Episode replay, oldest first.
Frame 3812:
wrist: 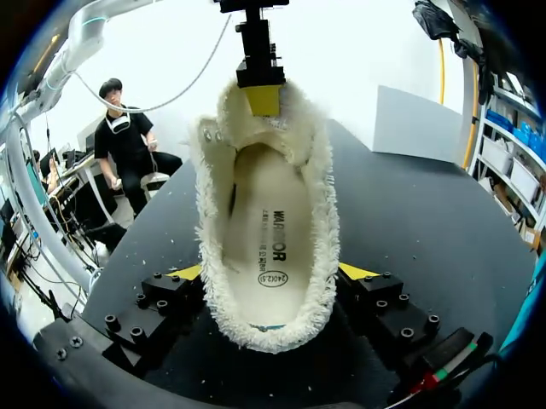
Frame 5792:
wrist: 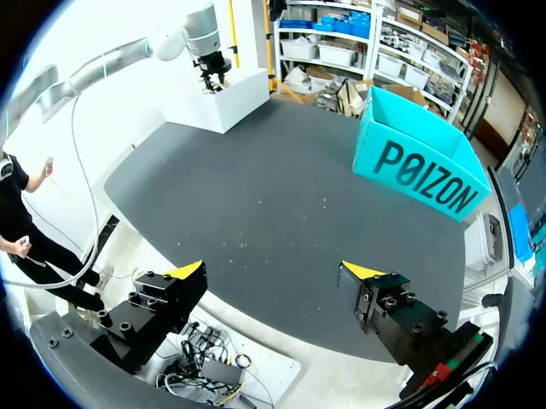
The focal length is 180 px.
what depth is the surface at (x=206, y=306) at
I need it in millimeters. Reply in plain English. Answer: The distance between the lens and the surface at (x=206, y=306) is 862 mm.
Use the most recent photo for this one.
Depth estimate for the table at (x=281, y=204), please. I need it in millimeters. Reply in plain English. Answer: Judging by eye, the table at (x=281, y=204) is 376 mm from the camera.
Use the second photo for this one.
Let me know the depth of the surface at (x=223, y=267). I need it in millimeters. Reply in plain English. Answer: The range from the camera to the surface at (x=223, y=267) is 306 mm.
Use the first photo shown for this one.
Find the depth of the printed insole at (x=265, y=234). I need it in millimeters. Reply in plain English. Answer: The printed insole at (x=265, y=234) is at a depth of 123 mm.
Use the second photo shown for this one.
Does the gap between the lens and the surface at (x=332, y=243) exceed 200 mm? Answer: yes
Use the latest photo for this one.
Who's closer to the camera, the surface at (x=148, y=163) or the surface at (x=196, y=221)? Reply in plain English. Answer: Of the surface at (x=148, y=163) and the surface at (x=196, y=221), the one in front from the camera's view is the surface at (x=196, y=221).
